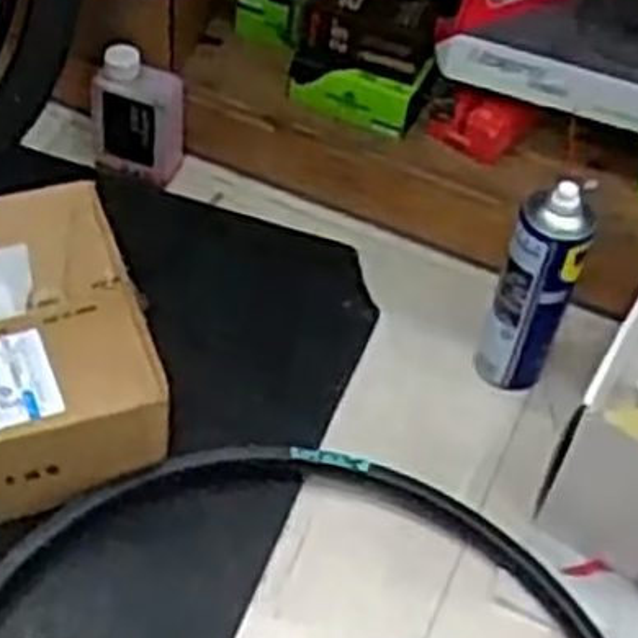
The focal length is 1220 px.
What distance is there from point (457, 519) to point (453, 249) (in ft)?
1.091

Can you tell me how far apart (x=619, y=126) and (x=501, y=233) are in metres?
0.157

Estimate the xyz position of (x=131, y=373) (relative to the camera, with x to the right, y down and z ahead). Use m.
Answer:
(-0.156, 0.046, 1.011)

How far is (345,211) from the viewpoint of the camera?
1.317 meters

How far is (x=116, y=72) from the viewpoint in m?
1.223

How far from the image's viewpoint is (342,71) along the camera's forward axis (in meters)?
1.240

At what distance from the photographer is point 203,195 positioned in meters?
1.346

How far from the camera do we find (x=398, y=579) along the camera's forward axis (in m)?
1.060

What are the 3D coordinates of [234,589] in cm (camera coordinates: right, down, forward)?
(-7.2, 23.0, 105.1)

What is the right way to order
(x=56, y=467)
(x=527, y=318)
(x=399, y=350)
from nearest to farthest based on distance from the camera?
(x=56, y=467), (x=527, y=318), (x=399, y=350)

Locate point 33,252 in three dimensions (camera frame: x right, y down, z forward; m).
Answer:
(-0.257, -0.059, 1.082)

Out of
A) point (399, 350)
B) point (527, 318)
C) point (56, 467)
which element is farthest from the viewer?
point (399, 350)

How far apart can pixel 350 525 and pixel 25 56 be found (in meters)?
0.588

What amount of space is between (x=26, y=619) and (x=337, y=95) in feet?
1.976

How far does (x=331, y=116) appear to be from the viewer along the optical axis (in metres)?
1.268

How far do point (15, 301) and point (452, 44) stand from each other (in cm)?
49.6

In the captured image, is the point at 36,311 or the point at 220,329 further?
the point at 220,329

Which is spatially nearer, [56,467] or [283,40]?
[56,467]

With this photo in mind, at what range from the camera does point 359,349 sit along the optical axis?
1.254 meters

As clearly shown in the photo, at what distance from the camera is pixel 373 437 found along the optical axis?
47.89 inches

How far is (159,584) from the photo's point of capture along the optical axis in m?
1.033

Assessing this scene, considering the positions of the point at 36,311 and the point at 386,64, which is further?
the point at 386,64

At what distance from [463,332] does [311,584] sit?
0.352 metres
